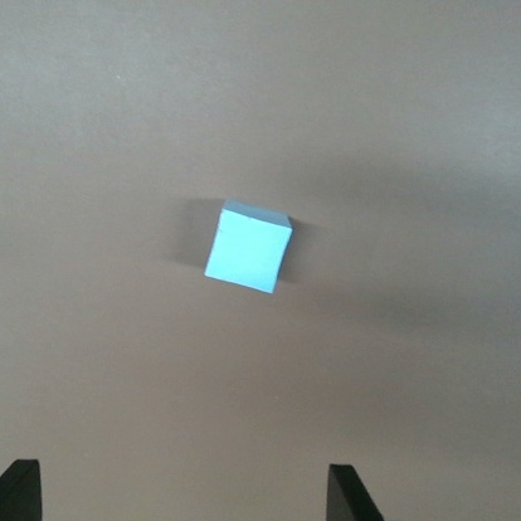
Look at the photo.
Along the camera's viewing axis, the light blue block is 40.4 centimetres out.
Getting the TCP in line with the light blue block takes 4.0 centimetres right and 9.8 centimetres up.
